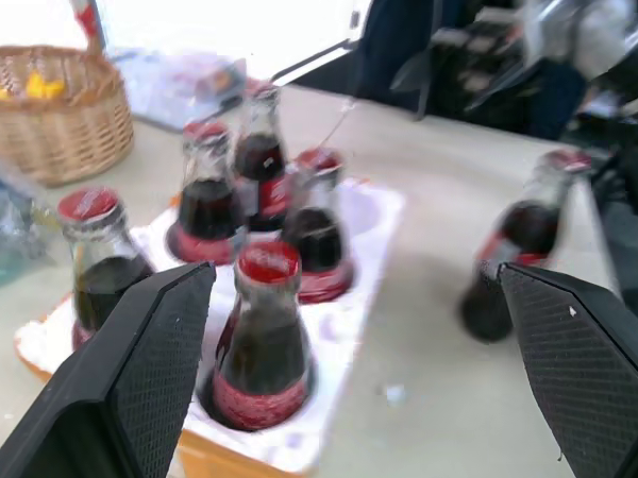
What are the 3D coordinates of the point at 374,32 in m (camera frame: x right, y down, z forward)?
(0.097, -0.361, 0.732)

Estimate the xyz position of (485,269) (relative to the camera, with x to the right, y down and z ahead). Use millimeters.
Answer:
(136, 25, 343)

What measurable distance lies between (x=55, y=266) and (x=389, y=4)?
0.628 metres

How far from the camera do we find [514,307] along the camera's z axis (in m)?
0.096

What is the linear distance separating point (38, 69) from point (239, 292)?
572mm

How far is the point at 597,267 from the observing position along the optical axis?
18.97 inches

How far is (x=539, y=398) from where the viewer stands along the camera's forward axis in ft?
0.279

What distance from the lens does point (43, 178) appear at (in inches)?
18.71

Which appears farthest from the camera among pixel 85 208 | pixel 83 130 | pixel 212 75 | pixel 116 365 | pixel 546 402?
pixel 212 75

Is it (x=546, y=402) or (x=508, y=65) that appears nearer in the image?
(x=546, y=402)

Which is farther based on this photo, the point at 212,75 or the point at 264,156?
the point at 212,75

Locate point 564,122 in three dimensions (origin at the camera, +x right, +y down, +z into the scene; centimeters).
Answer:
(44.5, -21.2, 75.8)

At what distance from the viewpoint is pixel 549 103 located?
74.3 cm

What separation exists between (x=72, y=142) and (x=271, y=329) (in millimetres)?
413

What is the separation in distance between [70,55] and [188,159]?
1.471 ft

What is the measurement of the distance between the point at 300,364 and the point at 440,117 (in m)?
0.690

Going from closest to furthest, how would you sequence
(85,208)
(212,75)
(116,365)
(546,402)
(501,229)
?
(116,365) → (546,402) → (85,208) → (501,229) → (212,75)

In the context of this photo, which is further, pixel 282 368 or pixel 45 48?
pixel 45 48

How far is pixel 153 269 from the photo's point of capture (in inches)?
9.34

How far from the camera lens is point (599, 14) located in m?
0.332

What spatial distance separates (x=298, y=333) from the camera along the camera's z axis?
206mm

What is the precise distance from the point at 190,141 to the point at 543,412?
231 millimetres

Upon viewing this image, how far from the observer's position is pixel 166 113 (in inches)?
24.68
